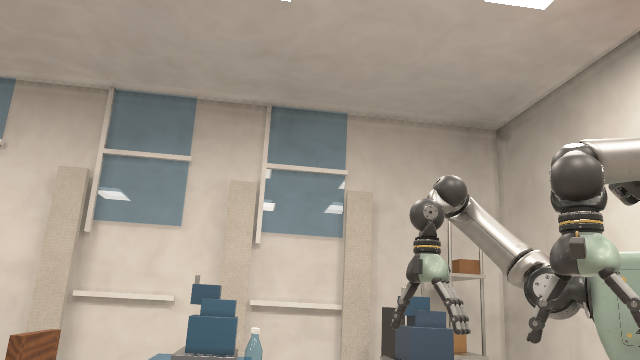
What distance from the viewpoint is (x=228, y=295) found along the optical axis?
4704mm

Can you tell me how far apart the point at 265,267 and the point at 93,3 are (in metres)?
2.888

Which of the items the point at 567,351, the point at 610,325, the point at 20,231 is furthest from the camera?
the point at 20,231

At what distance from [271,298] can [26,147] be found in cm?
299.1

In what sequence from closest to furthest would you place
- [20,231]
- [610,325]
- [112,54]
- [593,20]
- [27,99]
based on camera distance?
[610,325] < [593,20] < [112,54] < [20,231] < [27,99]

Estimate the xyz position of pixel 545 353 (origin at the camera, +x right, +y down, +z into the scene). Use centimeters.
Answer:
(211.2, 162.5, 446.8)

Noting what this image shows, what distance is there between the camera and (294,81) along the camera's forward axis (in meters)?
4.807

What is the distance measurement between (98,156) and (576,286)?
4.860m

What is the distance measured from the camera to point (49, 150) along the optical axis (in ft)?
16.354

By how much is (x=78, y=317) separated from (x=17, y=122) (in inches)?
84.33

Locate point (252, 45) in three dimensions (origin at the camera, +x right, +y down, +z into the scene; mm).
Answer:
(-590, -1176, 4172)

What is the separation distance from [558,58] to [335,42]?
1.930 meters

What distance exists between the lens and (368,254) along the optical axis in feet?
16.415

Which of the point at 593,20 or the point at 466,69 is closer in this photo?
the point at 593,20

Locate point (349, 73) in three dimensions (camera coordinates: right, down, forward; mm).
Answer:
(283, -1022, 4580)

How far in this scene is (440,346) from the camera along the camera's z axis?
312.2cm

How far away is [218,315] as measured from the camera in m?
3.078

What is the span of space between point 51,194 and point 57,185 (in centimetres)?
23.1

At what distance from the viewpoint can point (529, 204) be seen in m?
4.945

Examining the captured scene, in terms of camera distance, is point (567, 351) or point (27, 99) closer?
point (567, 351)

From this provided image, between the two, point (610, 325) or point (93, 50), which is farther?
point (93, 50)

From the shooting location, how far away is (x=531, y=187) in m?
4.936

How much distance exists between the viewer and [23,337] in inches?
83.73
